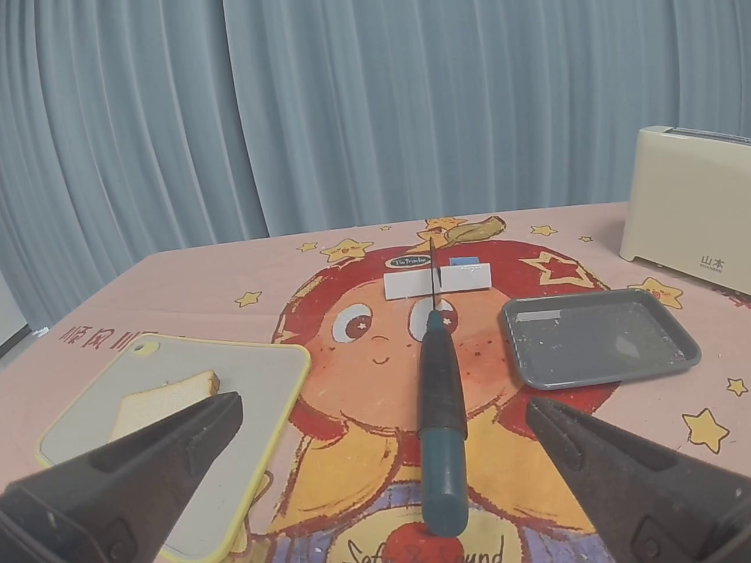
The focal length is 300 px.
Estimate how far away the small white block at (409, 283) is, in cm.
32.6
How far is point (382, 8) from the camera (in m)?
0.79
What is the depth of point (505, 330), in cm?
25.6
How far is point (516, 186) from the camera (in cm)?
100.1
